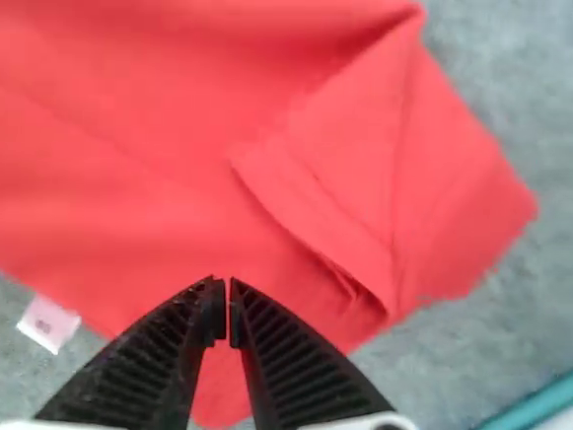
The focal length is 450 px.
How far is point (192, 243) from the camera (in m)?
0.168
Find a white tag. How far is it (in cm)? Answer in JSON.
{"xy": [45, 322], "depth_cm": 18.4}
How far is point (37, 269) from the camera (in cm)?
17.4
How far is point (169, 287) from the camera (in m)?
0.175
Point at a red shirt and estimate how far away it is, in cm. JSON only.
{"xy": [188, 148], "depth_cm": 15.9}
